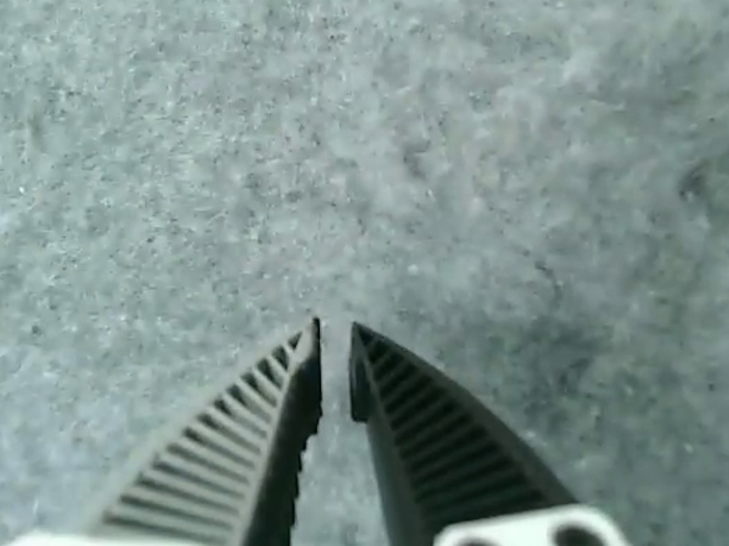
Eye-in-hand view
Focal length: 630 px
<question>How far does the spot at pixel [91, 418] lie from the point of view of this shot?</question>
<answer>Somewhere near 17.1 cm.</answer>
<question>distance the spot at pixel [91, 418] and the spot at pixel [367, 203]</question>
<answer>Just about 9.3 cm.</answer>
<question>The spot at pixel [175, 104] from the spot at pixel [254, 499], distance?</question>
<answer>Best guess: 13.2 cm.</answer>
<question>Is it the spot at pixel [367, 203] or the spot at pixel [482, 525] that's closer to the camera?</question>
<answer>Looks like the spot at pixel [482, 525].</answer>
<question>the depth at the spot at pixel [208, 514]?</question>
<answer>I'd estimate 8.4 cm.</answer>
